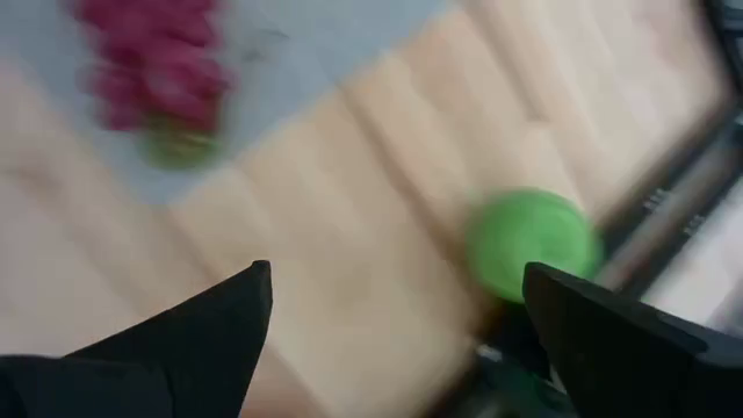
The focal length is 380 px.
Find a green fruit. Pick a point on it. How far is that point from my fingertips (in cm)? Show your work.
Where the fingertips would meet: at (405, 275), depth ≈ 10.9 cm
Green fruit: at (529, 226), depth ≈ 25.5 cm
Forward = object depth - fingertip depth = 25.5 - 10.9 = 14.6 cm
Right of the fingertips ≈ 9.9 cm
Down from the fingertips ≈ -0.8 cm
Total distance = sqrt(forward^2 + right^2 + down^2) = sqrt(14.6^2 + 9.9^2 + (-0.8)^2) = 17.7 cm
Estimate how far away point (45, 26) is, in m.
0.195
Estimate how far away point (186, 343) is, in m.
0.063
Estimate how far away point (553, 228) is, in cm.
25.7
